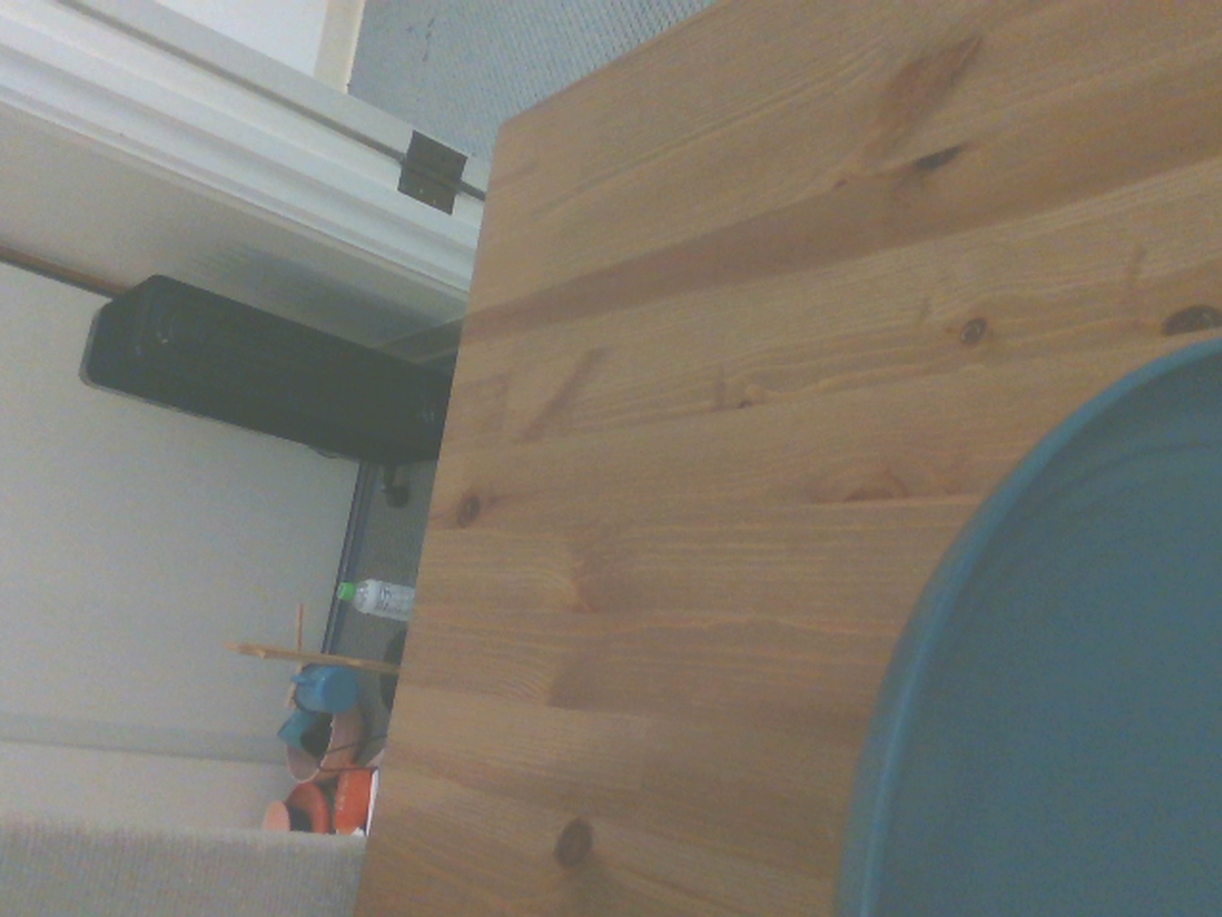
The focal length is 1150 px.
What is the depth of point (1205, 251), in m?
0.36
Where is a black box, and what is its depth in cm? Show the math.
Pixel: (268, 371)
Endpoints: (252, 428), (284, 320)
Size in pixels = √((284 - 252)² + (428 - 320)²) = 113 px
Physical size ≈ 20.2 cm
Distance from the camera = focal length · physical size / size in pixels = 1150 · 20.2 / 113 = 205.6 cm
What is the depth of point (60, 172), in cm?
178.2
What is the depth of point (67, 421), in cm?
212.1
